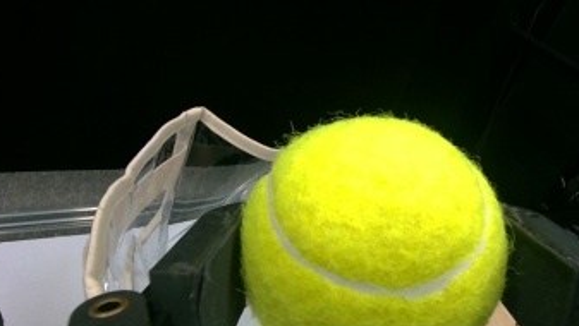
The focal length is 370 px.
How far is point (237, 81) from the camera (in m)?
1.159
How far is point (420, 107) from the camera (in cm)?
144.2
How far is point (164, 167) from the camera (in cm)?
26.7
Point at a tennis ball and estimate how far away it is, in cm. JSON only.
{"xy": [375, 241], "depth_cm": 5.6}
